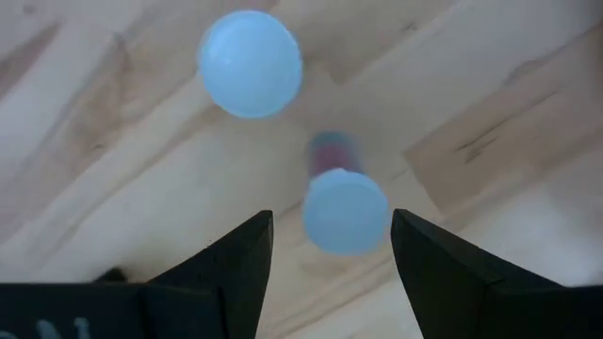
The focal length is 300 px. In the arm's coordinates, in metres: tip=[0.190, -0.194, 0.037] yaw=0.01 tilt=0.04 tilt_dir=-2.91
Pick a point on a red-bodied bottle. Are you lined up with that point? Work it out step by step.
Red-bodied bottle: at (343, 209)
Going straight down, the gripper lands at: (328, 221)
Offset right in the image ≈ 0.004 m
Offset up in the image ≈ 0.010 m
Image right, in the arm's axes = (cos(yaw), sin(yaw)) = (cos(0.01), sin(0.01)) = (1.000, 0.010)
Image up, in the arm's axes = (-sin(yaw), cos(yaw)) = (-0.010, 1.000)
Move = offset right · image right + offset up · image up = 0.004 · (1.000, 0.010) + 0.010 · (-0.010, 1.000) = (0.004, 0.010) m
New position = tip + move = (0.190, -0.194) + (0.004, 0.010) = (0.194, -0.184) m
Distance to move = √(0.004² + 0.010²) = 0.011 m
Lined up (within 0.02 m)? 0.011 < 0.02, so yes
